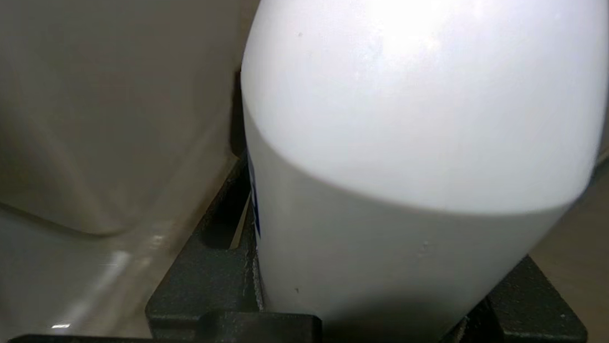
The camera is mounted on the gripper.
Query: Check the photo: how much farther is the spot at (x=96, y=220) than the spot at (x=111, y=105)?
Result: 2.9 cm.
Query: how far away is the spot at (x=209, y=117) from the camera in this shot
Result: 26.9 cm.
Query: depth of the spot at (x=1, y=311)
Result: 15.9 cm.
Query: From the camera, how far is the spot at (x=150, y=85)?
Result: 18.7 cm.
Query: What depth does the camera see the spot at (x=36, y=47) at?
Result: 12.1 cm.
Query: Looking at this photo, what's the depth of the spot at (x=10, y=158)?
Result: 14.3 cm.
